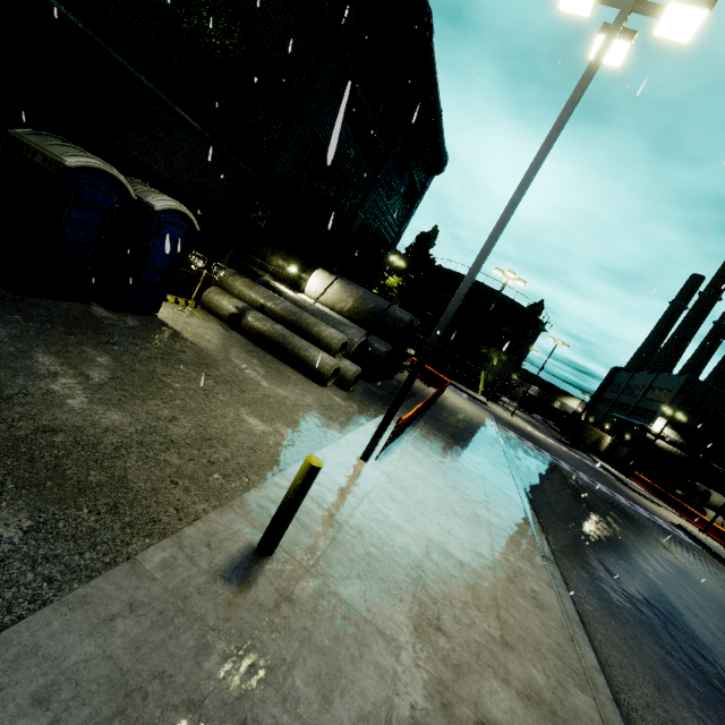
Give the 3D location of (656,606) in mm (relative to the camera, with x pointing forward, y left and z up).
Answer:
(9531, -7729, -6419)

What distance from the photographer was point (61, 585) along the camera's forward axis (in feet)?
9.33

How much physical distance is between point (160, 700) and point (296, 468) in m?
3.67

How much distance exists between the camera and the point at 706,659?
8.05m

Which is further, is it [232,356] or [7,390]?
[232,356]

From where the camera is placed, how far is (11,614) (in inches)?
99.3

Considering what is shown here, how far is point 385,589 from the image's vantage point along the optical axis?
4.45 m

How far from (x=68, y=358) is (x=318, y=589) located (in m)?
5.30

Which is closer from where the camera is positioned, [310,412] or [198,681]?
[198,681]

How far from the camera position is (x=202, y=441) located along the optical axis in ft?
18.5

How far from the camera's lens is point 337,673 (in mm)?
3168

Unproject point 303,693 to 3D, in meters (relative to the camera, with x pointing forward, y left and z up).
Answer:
(2.87, 0.47, -2.63)

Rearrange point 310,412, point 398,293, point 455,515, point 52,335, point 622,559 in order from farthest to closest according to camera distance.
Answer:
point 398,293 > point 622,559 > point 310,412 > point 455,515 > point 52,335

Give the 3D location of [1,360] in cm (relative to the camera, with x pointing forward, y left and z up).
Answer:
(494, 492, 2)

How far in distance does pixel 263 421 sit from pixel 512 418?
39.1m

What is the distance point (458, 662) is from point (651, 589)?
415 inches

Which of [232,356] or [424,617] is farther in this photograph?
[232,356]

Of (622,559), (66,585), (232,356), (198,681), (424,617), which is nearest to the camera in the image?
(198,681)

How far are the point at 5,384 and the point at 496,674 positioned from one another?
6.85 m

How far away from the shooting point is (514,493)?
1158cm

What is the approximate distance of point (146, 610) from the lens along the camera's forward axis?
112 inches

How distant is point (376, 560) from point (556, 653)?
2865mm

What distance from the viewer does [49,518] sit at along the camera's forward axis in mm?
3281
